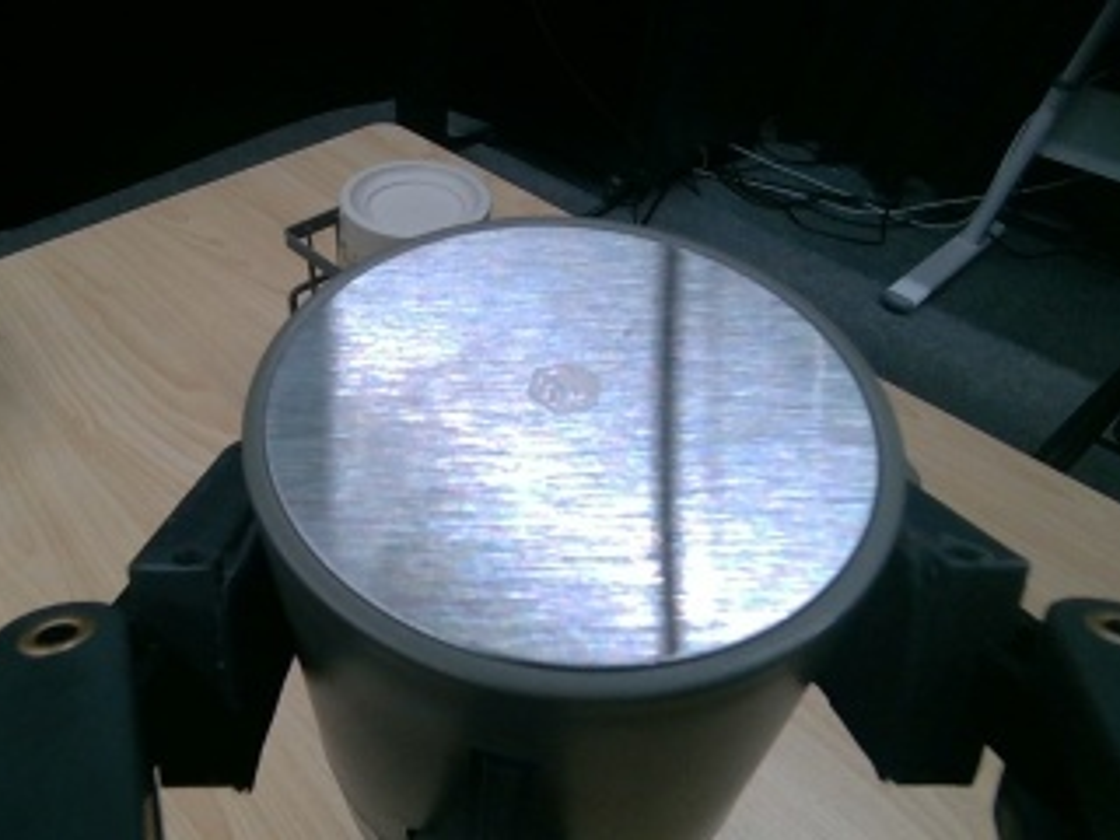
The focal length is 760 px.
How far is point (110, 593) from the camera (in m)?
0.373
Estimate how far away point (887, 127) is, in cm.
193.3
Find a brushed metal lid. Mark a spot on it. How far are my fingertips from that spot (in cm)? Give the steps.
Where the fingertips would meet: pixel (520, 478), depth ≈ 11.2 cm
Brushed metal lid: pixel (572, 449), depth ≈ 6.8 cm
Ahead = object depth − fingertip depth = 6.8 − 11.2 = -4.4 cm
Right of the fingertips ≈ 0.1 cm
Down from the fingertips ≈ -0.6 cm
Total distance = √(ahead² + right² + down²) = √((-4.4)² + 0.1² + (-0.6)²) = 4.4 cm
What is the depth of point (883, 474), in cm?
6.7
